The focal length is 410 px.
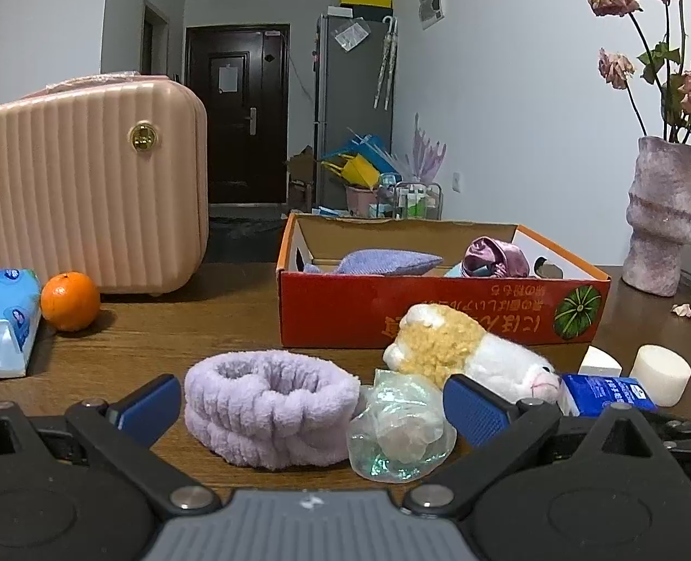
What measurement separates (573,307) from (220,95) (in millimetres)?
4563

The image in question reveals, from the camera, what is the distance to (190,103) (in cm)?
36.5

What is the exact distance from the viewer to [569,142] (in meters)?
1.026

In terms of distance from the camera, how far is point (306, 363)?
235mm

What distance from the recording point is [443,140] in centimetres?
196.8

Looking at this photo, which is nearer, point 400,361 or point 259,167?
point 400,361

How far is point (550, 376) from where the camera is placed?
0.220 meters

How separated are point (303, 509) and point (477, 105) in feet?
5.904

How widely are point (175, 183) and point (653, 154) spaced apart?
2.133 ft

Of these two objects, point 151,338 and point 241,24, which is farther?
point 241,24

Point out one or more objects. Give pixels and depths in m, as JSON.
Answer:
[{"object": "pink suitcase", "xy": [88, 185], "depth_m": 0.348}, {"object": "purple fluffy headband", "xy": [269, 407], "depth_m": 0.190}, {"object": "yellow-and-white plush hamster", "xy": [470, 353], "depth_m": 0.235}]

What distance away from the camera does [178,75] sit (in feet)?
12.329

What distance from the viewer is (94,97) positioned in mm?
318

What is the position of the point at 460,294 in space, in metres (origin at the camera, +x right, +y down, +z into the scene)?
(0.097, 0.012, 0.337)

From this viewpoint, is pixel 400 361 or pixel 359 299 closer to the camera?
pixel 400 361

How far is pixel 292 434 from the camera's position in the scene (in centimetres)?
19.8

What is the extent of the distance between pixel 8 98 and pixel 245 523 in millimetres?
3104

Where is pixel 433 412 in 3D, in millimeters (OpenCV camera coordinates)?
(47, 70, 207)
